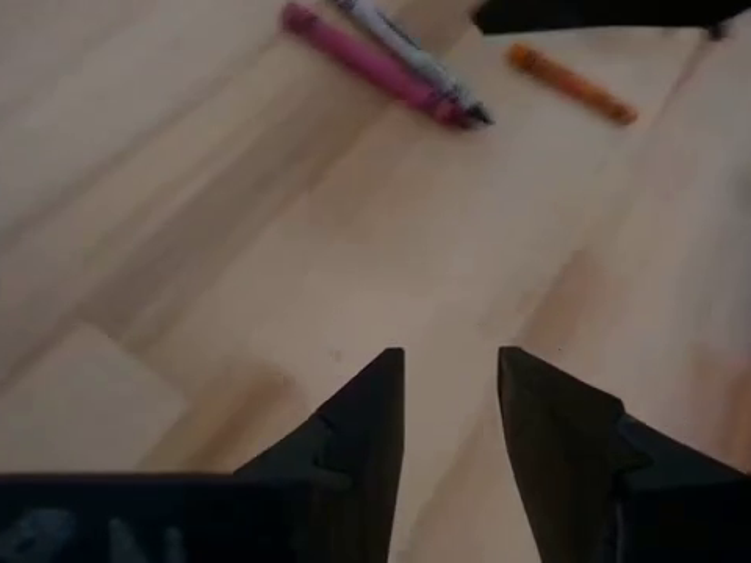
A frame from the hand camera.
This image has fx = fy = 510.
Question: If someone named the wrong side of the brown-orange crayon for the magenta from the camera's view, which side would the error say: right or left?
Answer: Right.

Question: Suppose an object were set at the exact midpoint of the brown-orange crayon and the magenta. Would it show up left of the brown-orange crayon in the image?
Answer: Yes.

